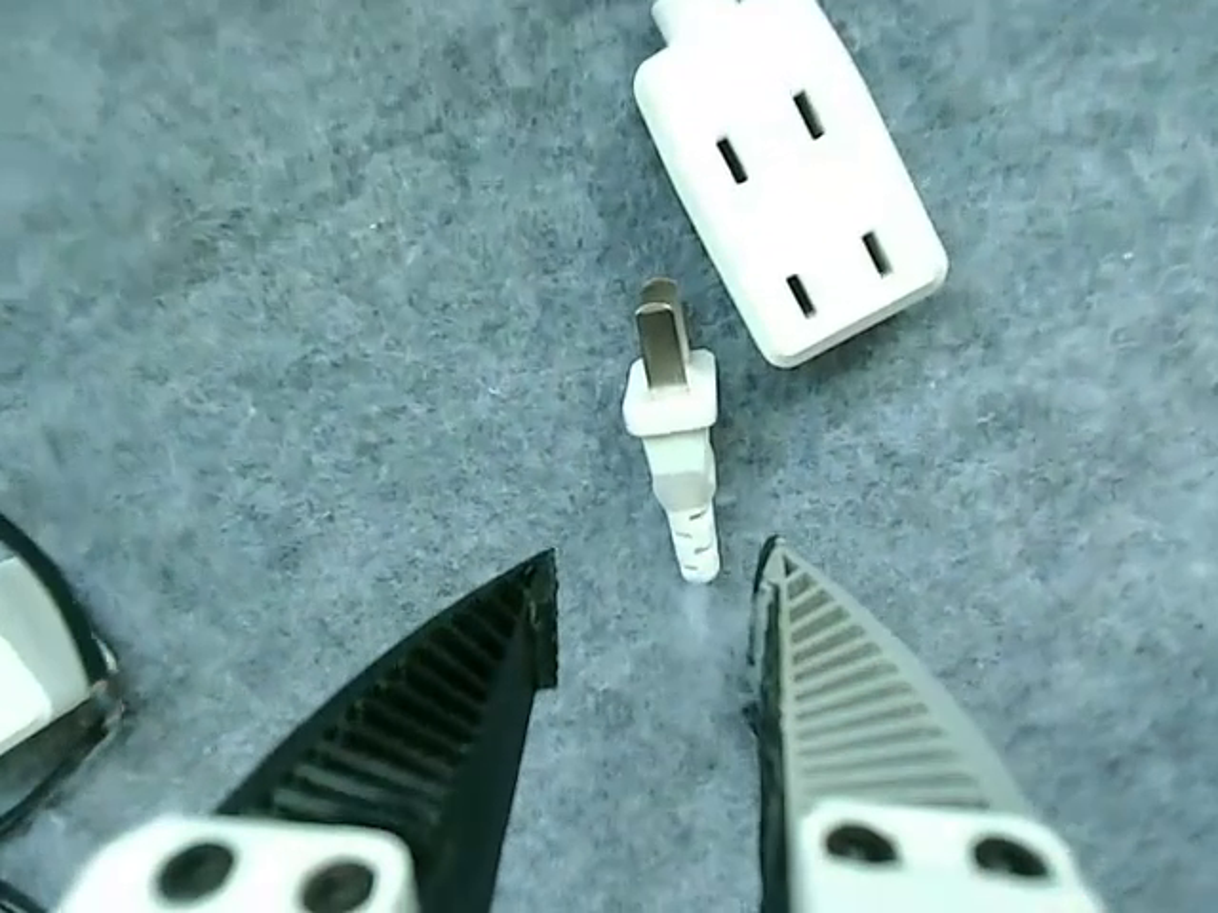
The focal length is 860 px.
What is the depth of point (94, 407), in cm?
15.4
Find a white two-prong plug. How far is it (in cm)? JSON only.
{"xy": [670, 409], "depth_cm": 13.4}
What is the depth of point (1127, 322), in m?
0.143
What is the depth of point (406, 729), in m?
0.093
